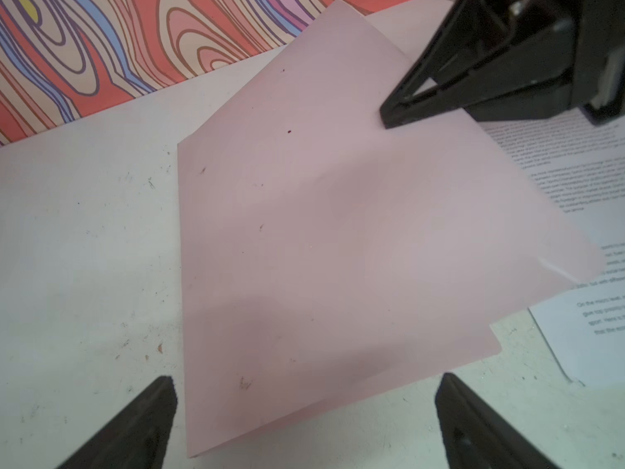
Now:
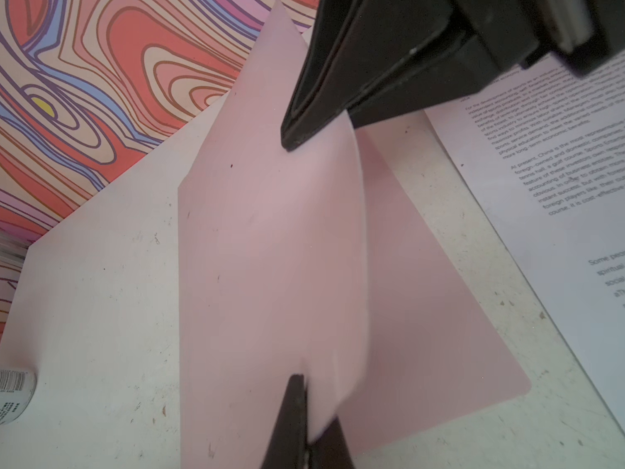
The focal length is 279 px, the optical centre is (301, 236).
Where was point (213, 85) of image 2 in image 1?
[224, 51]
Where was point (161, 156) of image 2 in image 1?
[154, 105]
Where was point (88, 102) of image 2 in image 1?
[83, 22]
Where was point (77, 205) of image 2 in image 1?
[34, 132]
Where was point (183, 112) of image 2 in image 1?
[186, 67]
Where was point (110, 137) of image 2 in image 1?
[98, 67]
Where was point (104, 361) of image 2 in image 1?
[78, 296]
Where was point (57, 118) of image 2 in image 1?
[40, 25]
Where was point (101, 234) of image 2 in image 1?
[73, 167]
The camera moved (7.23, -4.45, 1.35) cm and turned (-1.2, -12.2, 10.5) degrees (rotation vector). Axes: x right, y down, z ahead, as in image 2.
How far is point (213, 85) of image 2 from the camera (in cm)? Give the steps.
Match in image 1: (224, 51)
Lens distortion: small, but non-square pixels can throw off triangulation
Depth by eye ≈ 49.8 cm
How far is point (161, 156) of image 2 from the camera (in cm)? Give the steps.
Match in image 1: (154, 105)
Lens distortion: small, but non-square pixels can throw off triangulation
Depth by eye ≈ 46.9 cm
